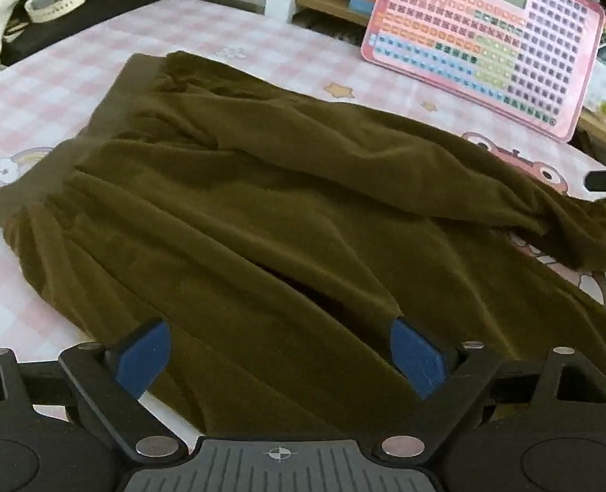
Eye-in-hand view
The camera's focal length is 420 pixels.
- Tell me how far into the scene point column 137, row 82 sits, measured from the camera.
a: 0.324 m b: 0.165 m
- a: 0.324 m
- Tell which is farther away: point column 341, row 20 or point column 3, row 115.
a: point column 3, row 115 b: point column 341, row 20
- b: point column 341, row 20
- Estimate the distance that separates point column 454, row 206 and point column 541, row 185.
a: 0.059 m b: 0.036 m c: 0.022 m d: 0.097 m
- d: 0.097 m
